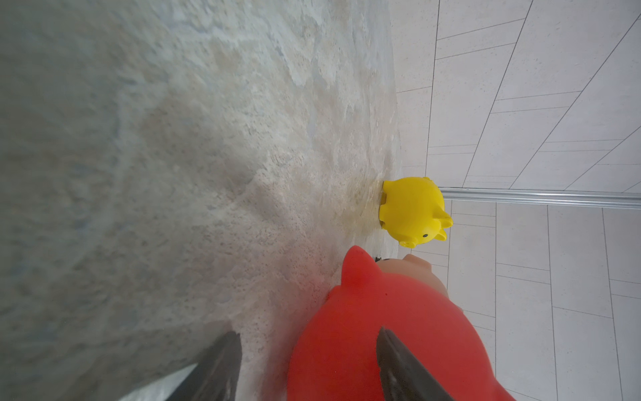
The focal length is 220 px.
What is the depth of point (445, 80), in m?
0.453
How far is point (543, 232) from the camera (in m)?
0.717
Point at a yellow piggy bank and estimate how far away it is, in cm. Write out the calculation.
Location: (415, 219)
Opposite edges: (406, 178), (421, 243)
Apparent size = √((421 − 406)² + (243 − 178)²) = 67 px
Actual size ≈ 10.6 cm
Depth = focal length × actual size ÷ apparent size = 220 × 10.6 ÷ 67 = 34.8 cm
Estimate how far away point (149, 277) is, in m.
0.064
